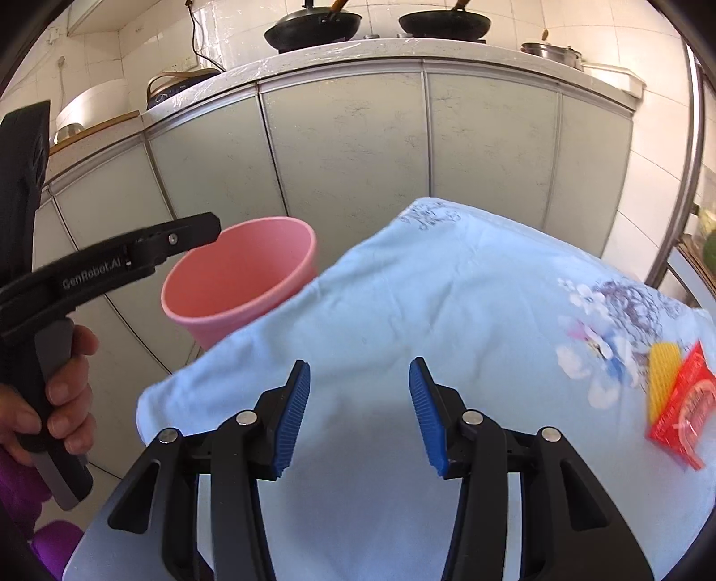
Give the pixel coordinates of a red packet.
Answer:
(687, 411)

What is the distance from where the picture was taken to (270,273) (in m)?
0.459

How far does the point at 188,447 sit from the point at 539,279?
0.314m

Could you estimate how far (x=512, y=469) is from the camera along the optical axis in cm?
6.1

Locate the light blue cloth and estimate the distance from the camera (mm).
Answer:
(403, 313), 242 mm

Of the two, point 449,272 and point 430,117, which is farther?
point 430,117

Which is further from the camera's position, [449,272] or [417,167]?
[417,167]

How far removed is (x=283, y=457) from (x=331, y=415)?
0.376 ft

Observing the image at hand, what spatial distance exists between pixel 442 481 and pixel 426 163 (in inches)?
27.01

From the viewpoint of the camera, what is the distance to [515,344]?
0.658ft

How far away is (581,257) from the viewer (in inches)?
9.73

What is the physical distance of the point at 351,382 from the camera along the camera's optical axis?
197 millimetres

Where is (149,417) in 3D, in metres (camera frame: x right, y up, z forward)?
(-0.177, -0.103, 0.165)

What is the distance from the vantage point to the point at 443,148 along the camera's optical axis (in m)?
0.605

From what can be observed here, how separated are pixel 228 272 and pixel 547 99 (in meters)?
0.876

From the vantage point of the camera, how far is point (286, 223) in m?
0.396

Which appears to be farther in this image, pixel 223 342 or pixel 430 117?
pixel 430 117

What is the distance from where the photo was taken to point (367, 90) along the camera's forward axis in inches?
20.12

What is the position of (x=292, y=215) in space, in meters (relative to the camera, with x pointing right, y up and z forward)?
(-0.187, 0.225, 0.739)
